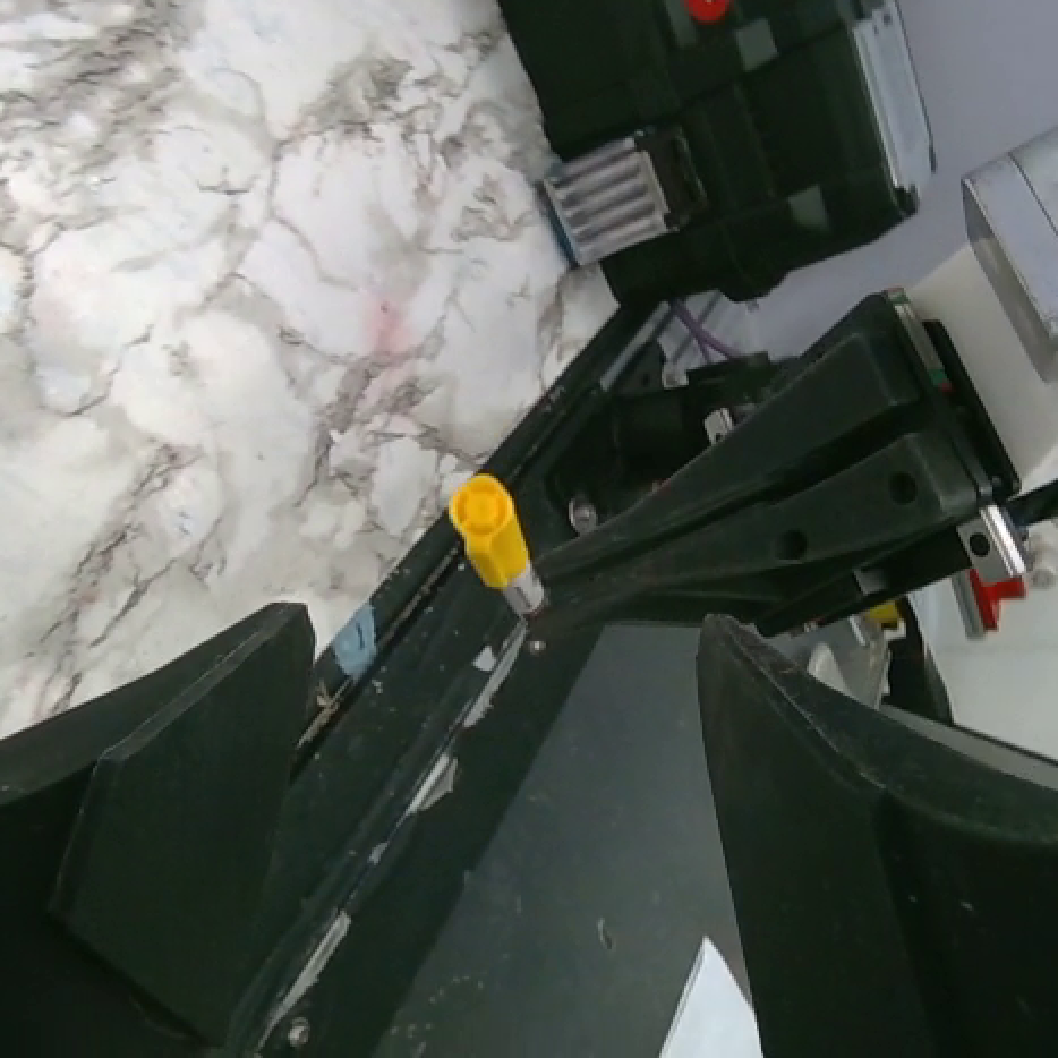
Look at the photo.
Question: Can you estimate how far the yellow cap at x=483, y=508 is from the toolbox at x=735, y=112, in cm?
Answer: 45.9 centimetres

